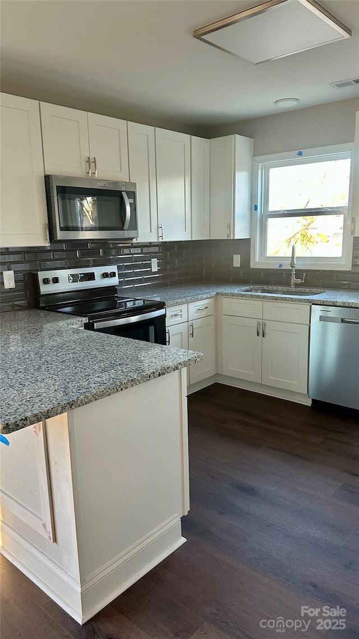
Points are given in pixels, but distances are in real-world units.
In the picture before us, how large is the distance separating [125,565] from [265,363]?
2264 millimetres

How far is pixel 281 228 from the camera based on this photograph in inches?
163

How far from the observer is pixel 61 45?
7.47ft

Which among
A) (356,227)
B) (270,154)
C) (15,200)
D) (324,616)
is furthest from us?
(270,154)

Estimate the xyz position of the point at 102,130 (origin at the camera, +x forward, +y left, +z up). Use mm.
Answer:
(3051, 545, 1331)

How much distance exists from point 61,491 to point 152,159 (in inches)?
107

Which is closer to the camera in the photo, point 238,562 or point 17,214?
point 238,562

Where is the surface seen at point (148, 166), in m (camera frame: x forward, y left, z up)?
(3.47, 0.25, 1.23)

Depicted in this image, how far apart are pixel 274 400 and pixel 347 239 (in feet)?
4.96

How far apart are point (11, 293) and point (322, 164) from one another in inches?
111

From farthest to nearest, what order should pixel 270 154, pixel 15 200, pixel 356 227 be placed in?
pixel 270 154
pixel 356 227
pixel 15 200

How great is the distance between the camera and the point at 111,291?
3.58 metres

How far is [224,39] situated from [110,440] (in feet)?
6.63

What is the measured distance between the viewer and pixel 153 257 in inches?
159

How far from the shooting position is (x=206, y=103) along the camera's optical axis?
3.46 m

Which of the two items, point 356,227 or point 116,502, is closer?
point 116,502

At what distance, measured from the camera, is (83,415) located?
1529 millimetres

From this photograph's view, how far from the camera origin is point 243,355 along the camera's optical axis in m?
3.86

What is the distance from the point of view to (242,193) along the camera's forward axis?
410 cm

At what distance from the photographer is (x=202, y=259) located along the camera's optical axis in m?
4.69

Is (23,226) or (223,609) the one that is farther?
(23,226)

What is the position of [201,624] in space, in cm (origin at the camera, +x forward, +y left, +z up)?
(158, -8, -112)

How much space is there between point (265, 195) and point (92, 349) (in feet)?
9.50
